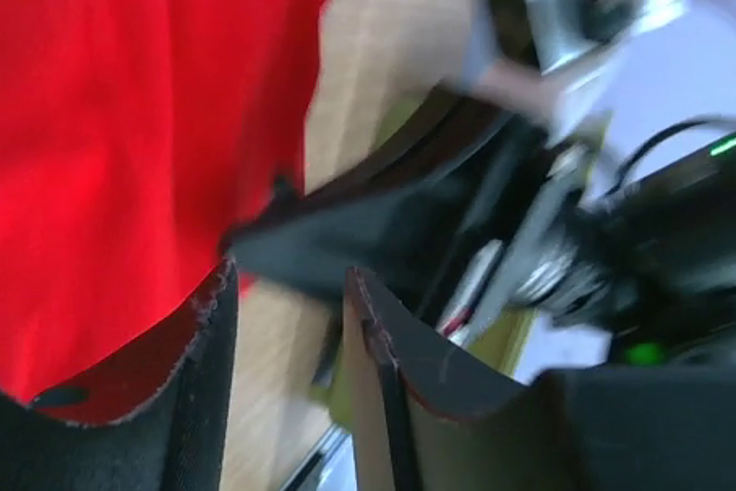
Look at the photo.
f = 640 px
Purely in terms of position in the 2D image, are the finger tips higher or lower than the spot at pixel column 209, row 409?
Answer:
higher
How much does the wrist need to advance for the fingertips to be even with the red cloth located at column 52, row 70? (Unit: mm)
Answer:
~79 millimeters
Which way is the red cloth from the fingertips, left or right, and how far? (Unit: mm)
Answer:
left by 78 millimeters
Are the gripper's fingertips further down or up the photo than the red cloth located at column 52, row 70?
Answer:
down
